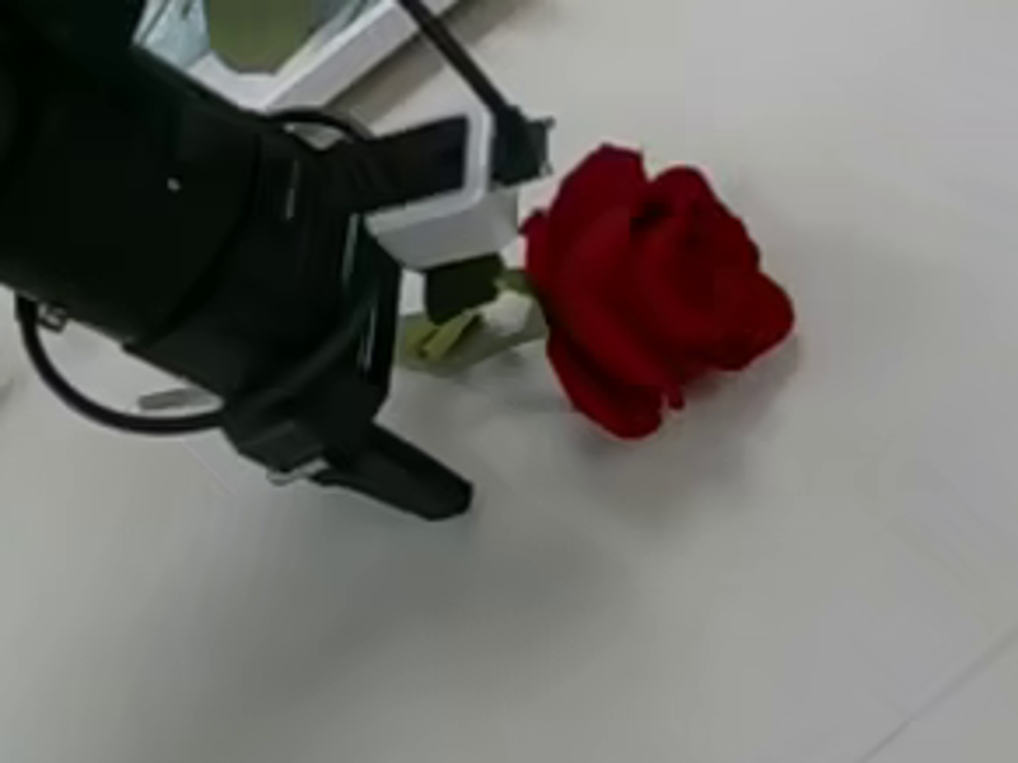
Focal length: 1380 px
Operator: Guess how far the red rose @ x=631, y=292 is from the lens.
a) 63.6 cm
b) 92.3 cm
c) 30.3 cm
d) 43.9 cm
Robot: d
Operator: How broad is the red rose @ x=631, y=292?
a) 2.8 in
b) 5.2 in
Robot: a
